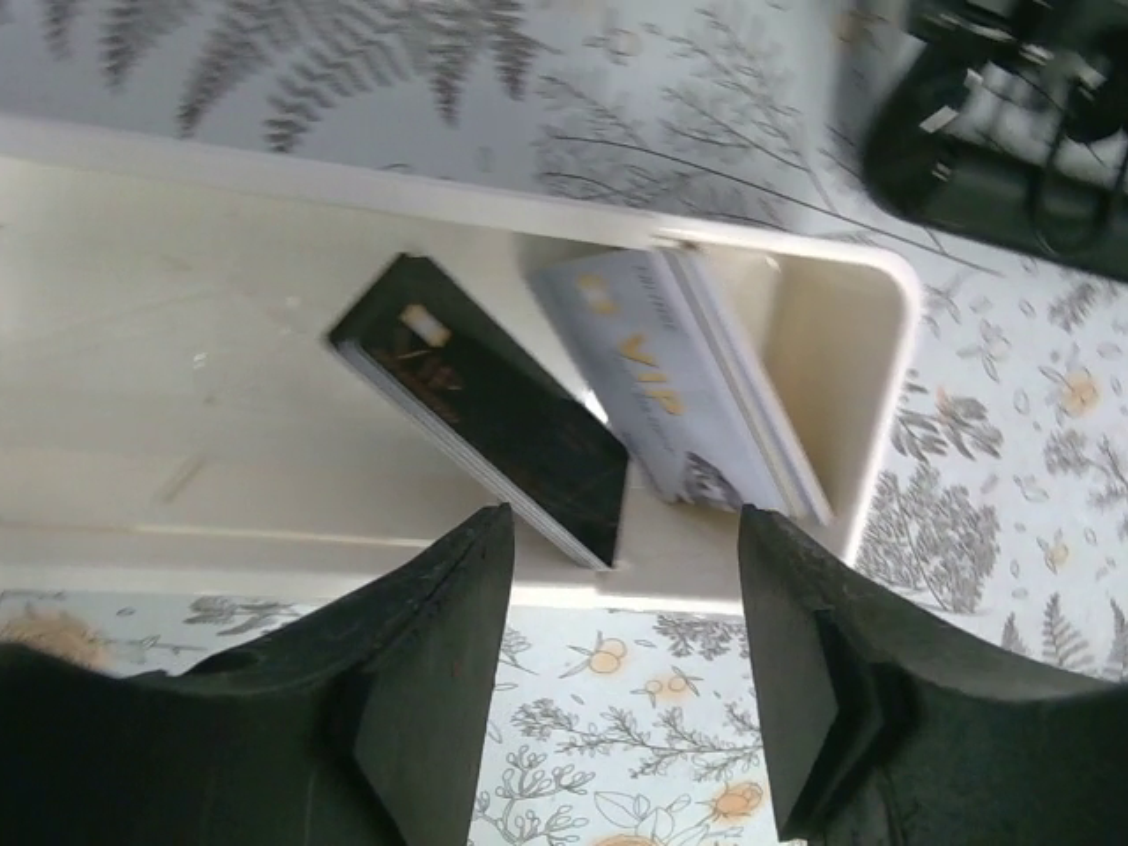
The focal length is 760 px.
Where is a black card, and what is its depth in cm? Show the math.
Position in the image: (416, 335)
Endpoints: (366, 292), (621, 509)
Size in the image = sqrt((621 - 366)^2 + (509 - 292)^2) = 335 px
Real size: about 8.7 cm
Depth = focal length * real size / size in the image = 760 * 8.7 / 335 = 19.7 cm
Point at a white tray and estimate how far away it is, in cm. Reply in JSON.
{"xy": [147, 448], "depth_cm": 20.8}
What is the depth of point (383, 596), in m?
0.095
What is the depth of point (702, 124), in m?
0.215
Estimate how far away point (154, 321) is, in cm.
20.1
